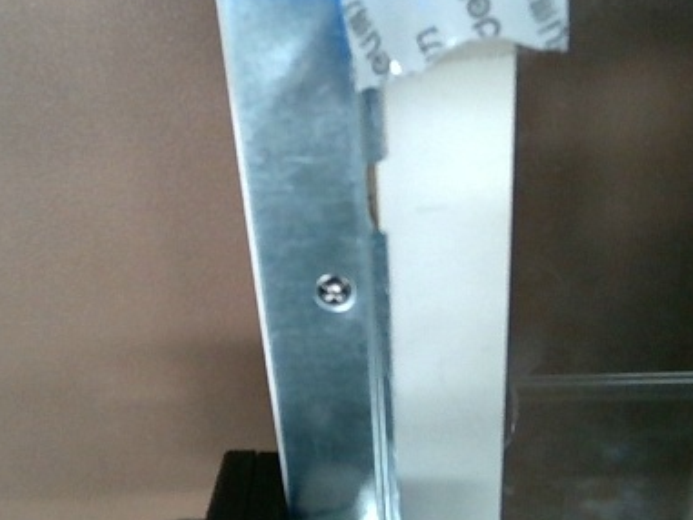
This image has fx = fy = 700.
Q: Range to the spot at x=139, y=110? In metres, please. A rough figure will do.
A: 0.14 m.
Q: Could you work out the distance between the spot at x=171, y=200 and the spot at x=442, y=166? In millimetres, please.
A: 56 mm.
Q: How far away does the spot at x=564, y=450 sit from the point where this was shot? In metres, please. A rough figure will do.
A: 0.17 m.
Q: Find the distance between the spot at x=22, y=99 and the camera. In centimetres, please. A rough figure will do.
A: 13 cm.
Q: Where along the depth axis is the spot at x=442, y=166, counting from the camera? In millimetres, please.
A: 129 mm.
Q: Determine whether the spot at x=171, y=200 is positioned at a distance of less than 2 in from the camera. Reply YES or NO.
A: NO.
